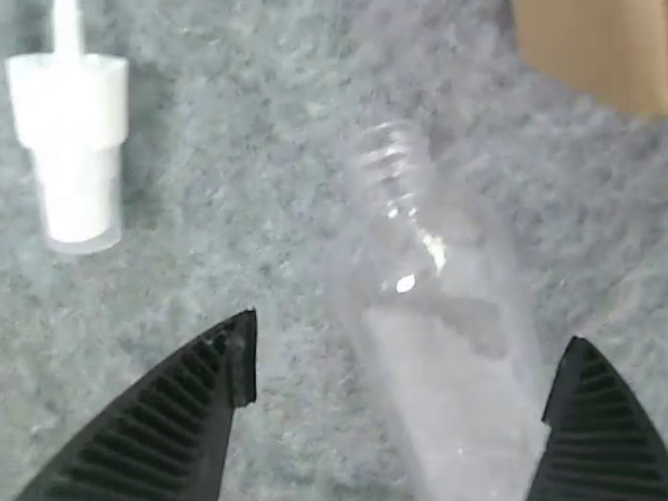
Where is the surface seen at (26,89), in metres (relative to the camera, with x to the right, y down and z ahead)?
(-0.062, -0.032, 0.117)

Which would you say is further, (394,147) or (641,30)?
(394,147)

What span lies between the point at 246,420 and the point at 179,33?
0.365 ft

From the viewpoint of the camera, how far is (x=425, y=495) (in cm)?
19.6

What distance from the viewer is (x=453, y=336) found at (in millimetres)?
171

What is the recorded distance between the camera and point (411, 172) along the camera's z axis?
150 millimetres

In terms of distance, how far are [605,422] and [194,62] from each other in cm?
11.1

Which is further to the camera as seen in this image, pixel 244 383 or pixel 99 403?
pixel 99 403

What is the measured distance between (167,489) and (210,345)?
0.114ft

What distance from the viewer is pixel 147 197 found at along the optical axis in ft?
0.485

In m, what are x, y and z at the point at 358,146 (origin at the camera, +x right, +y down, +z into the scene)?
(0.006, -0.026, 0.146)

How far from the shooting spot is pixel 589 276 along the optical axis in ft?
0.543

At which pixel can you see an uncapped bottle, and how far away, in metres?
(440, 303), 0.166 metres

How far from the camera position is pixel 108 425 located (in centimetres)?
9.3

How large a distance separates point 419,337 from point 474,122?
0.205 feet

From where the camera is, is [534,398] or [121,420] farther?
[534,398]

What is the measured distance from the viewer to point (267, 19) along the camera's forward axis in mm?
132

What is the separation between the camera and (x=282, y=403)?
6.98 inches
